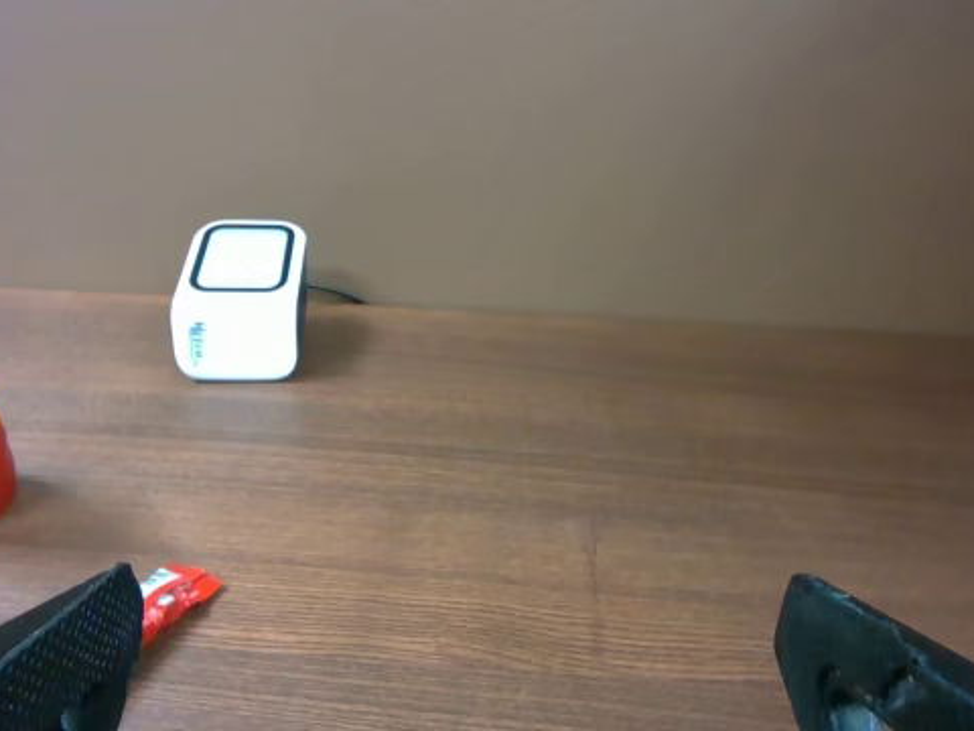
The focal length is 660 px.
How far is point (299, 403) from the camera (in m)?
0.471
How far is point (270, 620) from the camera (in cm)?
30.3
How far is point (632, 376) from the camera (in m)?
0.527
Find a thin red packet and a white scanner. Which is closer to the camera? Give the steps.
Thin red packet: at (179, 585), depth: about 30.6 cm
White scanner: at (238, 295), depth: about 47.6 cm
Comparison: 30.6 < 47.6
Closer: thin red packet
